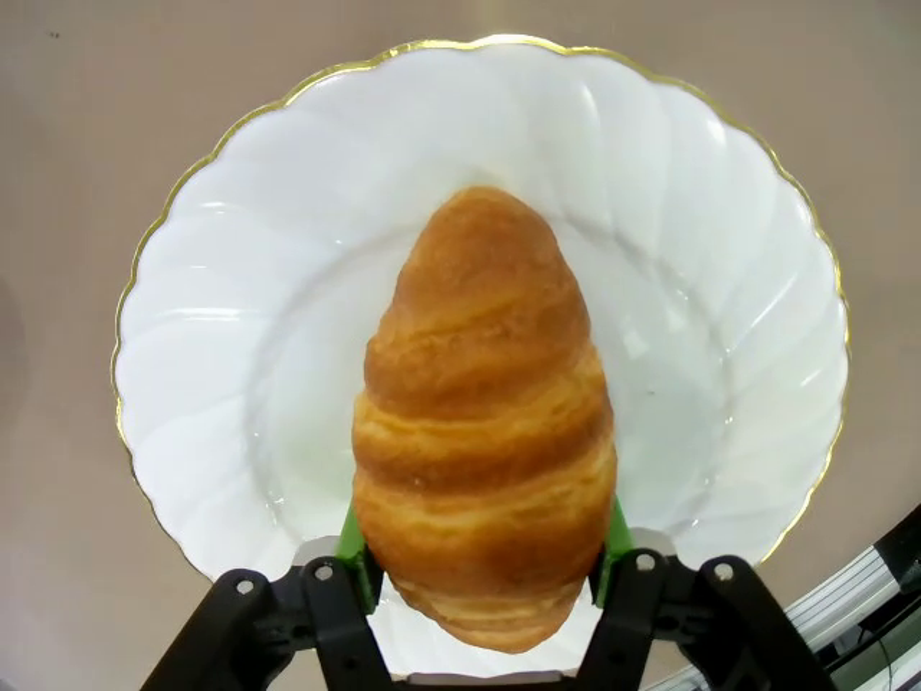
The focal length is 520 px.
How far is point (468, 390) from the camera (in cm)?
9.8
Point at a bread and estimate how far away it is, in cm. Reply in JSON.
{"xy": [484, 425], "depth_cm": 10.0}
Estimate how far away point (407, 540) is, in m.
0.107
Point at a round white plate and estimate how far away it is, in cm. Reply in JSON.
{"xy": [695, 245], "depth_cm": 11.1}
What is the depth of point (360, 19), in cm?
9.7
